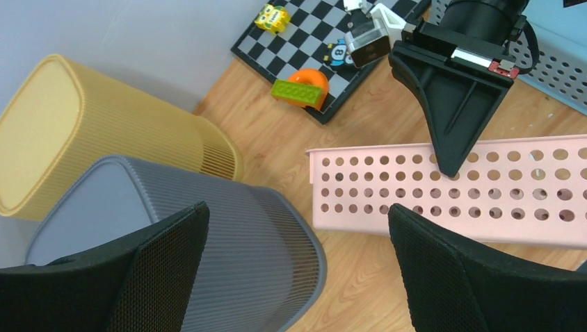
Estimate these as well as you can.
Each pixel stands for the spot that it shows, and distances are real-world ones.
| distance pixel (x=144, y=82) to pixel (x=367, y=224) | 0.55 m |
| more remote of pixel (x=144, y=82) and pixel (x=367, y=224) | pixel (x=144, y=82) |
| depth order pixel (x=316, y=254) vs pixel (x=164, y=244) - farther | pixel (x=316, y=254) |
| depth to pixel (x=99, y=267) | 0.07 m |
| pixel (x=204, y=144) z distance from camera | 0.54 m |
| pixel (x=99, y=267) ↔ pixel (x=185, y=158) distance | 0.44 m |
